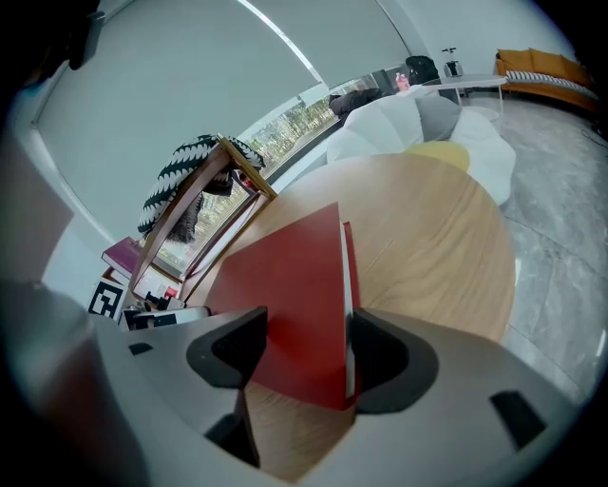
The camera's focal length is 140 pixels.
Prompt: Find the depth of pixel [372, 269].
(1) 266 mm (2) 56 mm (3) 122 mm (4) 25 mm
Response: 3

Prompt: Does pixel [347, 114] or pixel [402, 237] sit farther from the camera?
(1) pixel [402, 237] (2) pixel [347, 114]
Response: 2

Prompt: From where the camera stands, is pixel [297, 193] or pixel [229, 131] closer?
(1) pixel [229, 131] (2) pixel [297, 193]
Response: 2

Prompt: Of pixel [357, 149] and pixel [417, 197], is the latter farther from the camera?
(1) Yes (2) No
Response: 2

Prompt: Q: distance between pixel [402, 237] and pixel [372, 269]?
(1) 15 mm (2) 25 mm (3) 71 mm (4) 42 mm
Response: 4

